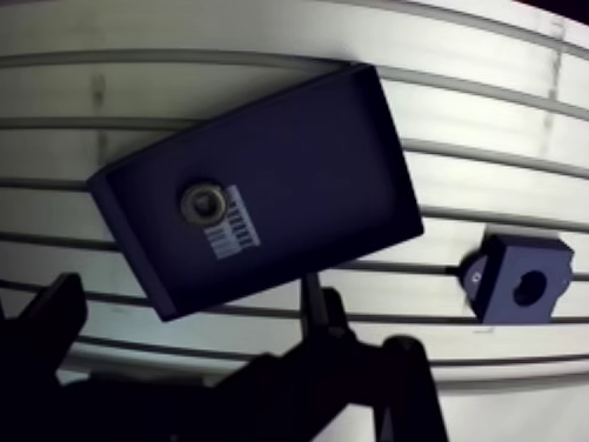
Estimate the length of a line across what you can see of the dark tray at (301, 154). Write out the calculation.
Physical size: about 20.8 cm
Edge pixels: (119, 246), (399, 145)
Size in the image = sqrt((399 - 119)^2 + (246 - 145)^2) = 298 px
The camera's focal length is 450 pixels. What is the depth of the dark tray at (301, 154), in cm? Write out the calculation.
Depth = focal length * physical size / size in the image = 450 * 20.8 / 298 = 31.4 cm
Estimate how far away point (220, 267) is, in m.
0.346
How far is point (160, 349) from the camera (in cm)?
39.3
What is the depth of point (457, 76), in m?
0.291
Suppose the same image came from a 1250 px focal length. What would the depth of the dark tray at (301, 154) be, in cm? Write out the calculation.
Depth = focal length * physical size / size in the image = 1250 * 20.8 / 298 = 87.2 cm
